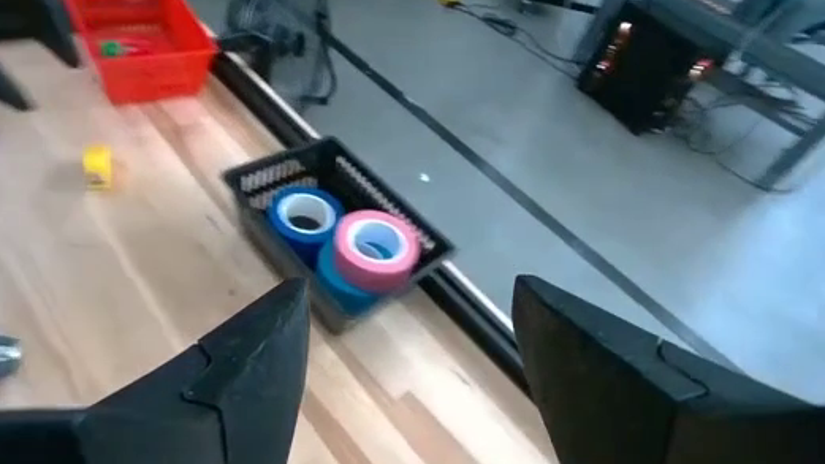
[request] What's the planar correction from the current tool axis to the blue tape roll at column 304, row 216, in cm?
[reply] It's 6.6 cm left and 10.2 cm down in the gripper's frame.
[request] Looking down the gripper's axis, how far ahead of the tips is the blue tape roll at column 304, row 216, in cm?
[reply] 30.3 cm more.
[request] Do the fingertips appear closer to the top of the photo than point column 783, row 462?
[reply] Yes.
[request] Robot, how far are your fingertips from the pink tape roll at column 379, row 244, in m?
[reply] I'd put it at 0.288 m.
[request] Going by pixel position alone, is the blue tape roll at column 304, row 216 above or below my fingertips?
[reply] The blue tape roll at column 304, row 216 appears above the fingertips in the shot.
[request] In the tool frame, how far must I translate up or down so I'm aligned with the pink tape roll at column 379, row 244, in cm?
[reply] Shift 11.1 cm down.
